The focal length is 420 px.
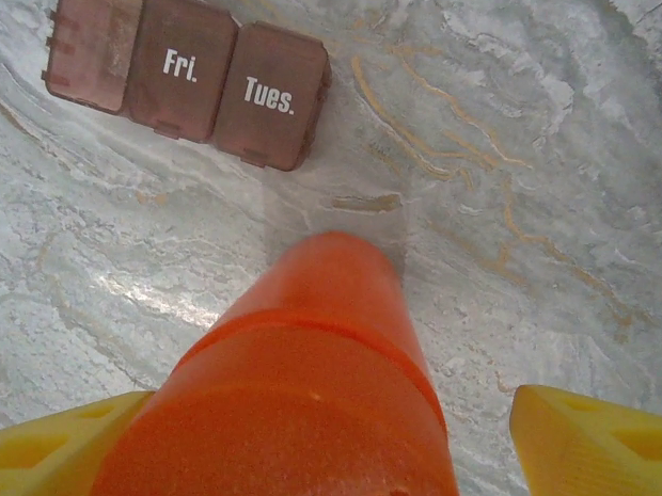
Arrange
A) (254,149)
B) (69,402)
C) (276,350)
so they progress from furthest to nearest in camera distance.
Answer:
(69,402) > (254,149) > (276,350)

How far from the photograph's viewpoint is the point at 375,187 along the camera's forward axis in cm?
15.0

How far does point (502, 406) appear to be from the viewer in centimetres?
16.1

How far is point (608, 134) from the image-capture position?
14.1cm

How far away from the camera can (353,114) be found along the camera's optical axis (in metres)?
0.146

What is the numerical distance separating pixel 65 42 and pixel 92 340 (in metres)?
0.111

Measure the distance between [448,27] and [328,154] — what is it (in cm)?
5.8

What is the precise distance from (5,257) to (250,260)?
0.099m

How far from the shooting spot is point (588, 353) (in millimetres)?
154

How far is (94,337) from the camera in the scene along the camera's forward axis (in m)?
0.169

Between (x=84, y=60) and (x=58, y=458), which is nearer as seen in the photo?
(x=58, y=458)

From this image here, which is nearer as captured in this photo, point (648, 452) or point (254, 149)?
point (648, 452)

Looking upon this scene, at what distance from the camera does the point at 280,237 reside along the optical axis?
6.13 inches

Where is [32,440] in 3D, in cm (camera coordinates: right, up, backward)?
(-5.1, -3.3, -7.1)

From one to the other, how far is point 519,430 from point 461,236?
0.245 ft

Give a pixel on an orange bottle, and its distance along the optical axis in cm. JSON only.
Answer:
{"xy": [321, 315], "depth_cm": 7.3}

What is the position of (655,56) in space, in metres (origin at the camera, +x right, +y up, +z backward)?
(0.106, 0.063, -0.135)

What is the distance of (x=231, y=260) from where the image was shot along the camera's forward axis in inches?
6.25
